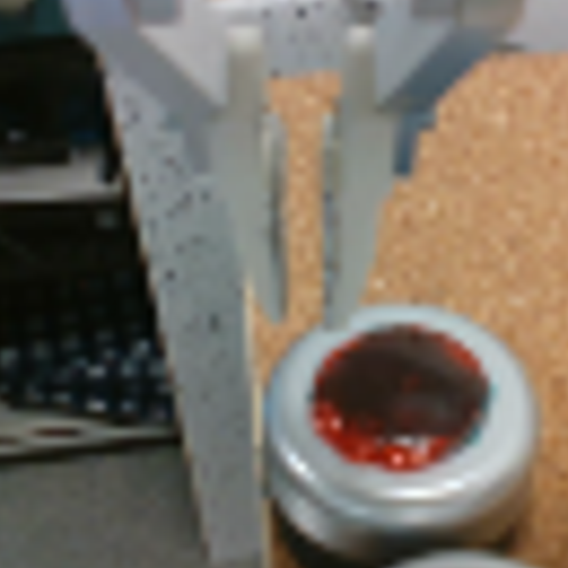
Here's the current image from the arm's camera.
what's the real distance the point at column 100, row 528 to the point at column 301, row 48
Measure in millimeters. Number only. 1033
what's the real distance the point at column 362, row 327 to the point at column 476, row 537
Measure in millimeters. Number only. 58
what's the real distance the point at column 318, row 493 to the point at column 109, row 83
Measure in millimeters. Number only. 870
Which sits further from the lens, the point at column 476, row 537 or the point at column 301, row 48? point at column 301, row 48
Please identify which of the point at column 493, row 467 and the point at column 109, row 83 is nearest the camera. point at column 493, row 467
Is the point at column 362, row 327 more distant from the camera than 340 mm? (yes/no) no
Can you tell me which is farther away, the point at column 100, row 528 or the point at column 318, row 493? point at column 100, row 528
